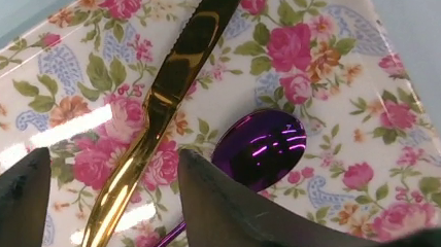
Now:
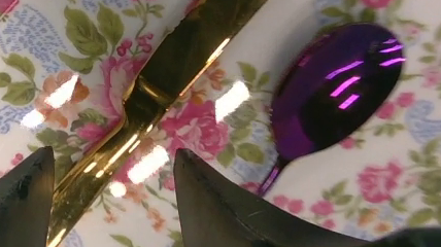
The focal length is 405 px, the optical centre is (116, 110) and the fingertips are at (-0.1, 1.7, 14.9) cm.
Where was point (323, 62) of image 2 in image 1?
[251, 130]
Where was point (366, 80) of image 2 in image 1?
[277, 149]
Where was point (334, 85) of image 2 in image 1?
[255, 148]
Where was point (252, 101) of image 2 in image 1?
[203, 148]
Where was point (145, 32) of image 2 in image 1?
[140, 82]
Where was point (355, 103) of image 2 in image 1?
[270, 165]
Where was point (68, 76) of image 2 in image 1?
[79, 100]
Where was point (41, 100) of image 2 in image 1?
[56, 112]
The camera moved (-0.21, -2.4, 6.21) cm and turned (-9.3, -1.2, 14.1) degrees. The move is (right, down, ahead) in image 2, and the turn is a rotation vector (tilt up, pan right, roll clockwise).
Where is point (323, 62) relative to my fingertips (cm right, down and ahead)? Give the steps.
In image 1: (251, 130)
Lens distortion: small
Corrected for the turn = (251, 130) rotated by (9.3, 1.2, -14.1) degrees = (255, 29)
Shift in x = 255 - 323 = -68 px
Pixels from centre = 255 - 116 = 139 px
Depth = (focal length · move right - pixels from centre · move ahead) / shift = (405 · (-0.21) - 139 · 6.21) / (-68) = (-85.05 - 863.19) / (-68) = -948.24 / (-68) = 13.9 cm
Right of the camera = (x - centre x) · depth / focal length = (323 - 116) · 13.9 / 405 = 7.1 cm
Down from the camera = (y - centre y) · depth / focal length = (62 - 110) · 13.9 / 405 = -1.6 cm
Offset = (right, down, depth) - fingertips = (7.1, -1.6, 13.9) - (-0.1, 1.7, 14.9) = (7.2, -3.3, -1.0) cm
Between the fingers? no
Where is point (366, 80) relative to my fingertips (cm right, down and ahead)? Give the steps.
In image 1: (277, 149)
Lens distortion: small
Corrected for the turn = (277, 149) rotated by (9.3, 1.2, -14.1) degrees = (284, 42)
Shift in x = 284 - 366 = -82 px
Pixels from centre = 284 - 116 = 168 px
Depth = (focal length · move right - pixels from centre · move ahead) / shift = (405 · (-0.21) - 168 · 6.21) / (-82) = (-85.05 - 1043.28) / (-82) = -1128.33 / (-82) = 13.8 cm
Right of the camera = (x - centre x) · depth / focal length = (366 - 116) · 13.8 / 405 = 8.5 cm
Down from the camera = (y - centre y) · depth / focal length = (80 - 110) · 13.8 / 405 = -1.0 cm
Offset = (right, down, depth) - fingertips = (8.5, -1.0, 13.8) - (-0.1, 1.7, 14.9) = (8.6, -2.7, -1.1) cm
Between the fingers? no
